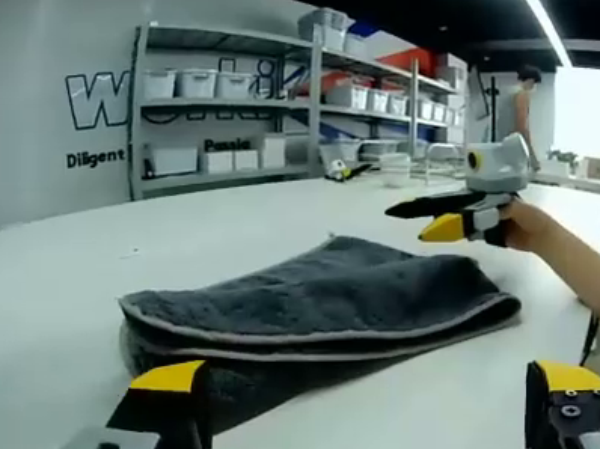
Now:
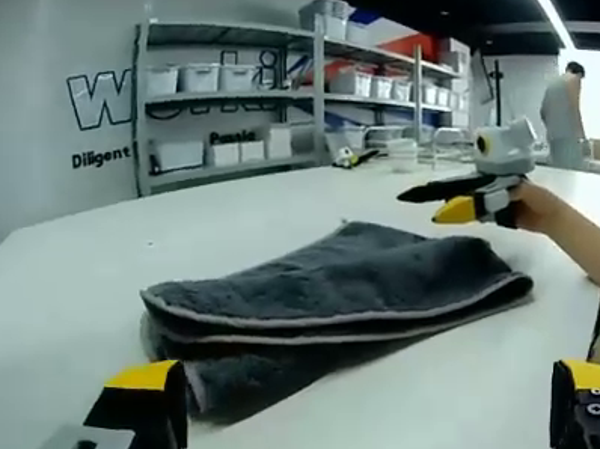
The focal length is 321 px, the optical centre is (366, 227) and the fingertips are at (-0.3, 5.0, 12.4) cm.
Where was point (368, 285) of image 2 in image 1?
[347, 303]
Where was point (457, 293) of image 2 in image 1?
[440, 313]
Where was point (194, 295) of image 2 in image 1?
[170, 306]
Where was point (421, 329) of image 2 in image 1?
[402, 349]
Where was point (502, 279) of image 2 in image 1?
[488, 300]
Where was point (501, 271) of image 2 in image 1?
[488, 292]
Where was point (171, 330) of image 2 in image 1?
[147, 341]
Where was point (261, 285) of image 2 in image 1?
[238, 299]
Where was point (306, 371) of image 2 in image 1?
[278, 389]
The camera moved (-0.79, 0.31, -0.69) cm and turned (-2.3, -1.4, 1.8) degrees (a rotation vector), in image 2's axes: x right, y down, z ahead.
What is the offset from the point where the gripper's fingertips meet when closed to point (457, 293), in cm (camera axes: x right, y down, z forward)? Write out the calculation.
Same point in image 1: (440, 313)
Lens distortion: small
With the camera's turn undone = (440, 313) rotated by (2.3, 1.4, -1.8) degrees = (450, 297)
Parallax in x = 450 - 457 = -7 px, too small to triangulate
Depth by eye: about 29.5 cm
Right of the camera: about 8.7 cm
Down from the camera: about 6.3 cm
From the fingertips = (right, down, depth) - fingertips = (8.7, 6.3, 29.5) - (-0.3, 5.0, 12.4) = (9.0, 1.3, 17.1) cm
Is that point where the fingertips would close? no
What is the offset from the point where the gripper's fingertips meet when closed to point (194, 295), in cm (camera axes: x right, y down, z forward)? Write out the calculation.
Same point in image 1: (170, 306)
Lens distortion: too large to triangulate
Depth by eye: about 19.9 cm
Right of the camera: about -12.2 cm
Down from the camera: about 4.8 cm
From the fingertips = (right, down, depth) - fingertips = (-12.2, 4.8, 19.9) - (-0.3, 5.0, 12.4) = (-11.9, -0.2, 7.5) cm
Is that point where the fingertips would close? no
